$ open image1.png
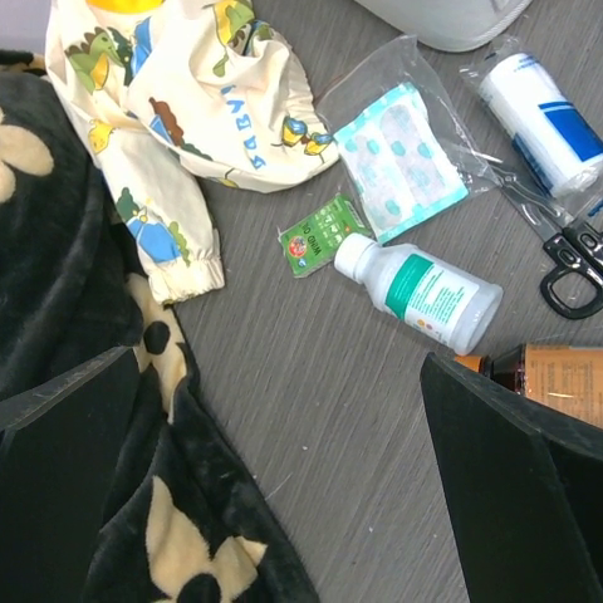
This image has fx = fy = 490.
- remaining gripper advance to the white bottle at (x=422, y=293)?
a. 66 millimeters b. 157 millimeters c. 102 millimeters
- c.
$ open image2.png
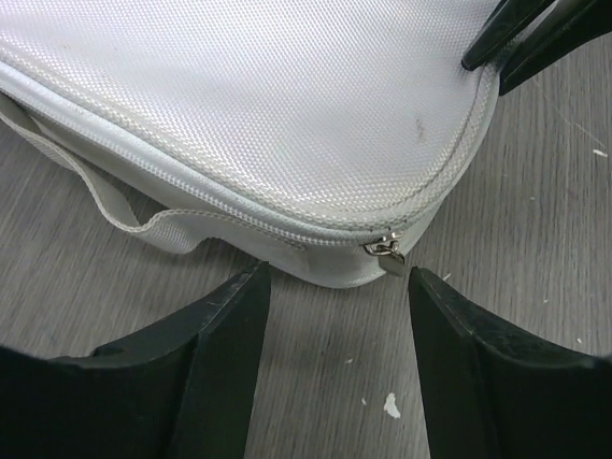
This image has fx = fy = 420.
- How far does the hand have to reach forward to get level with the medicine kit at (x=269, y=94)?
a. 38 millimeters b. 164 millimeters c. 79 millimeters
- a.
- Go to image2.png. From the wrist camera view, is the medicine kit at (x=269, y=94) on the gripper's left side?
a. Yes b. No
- a.
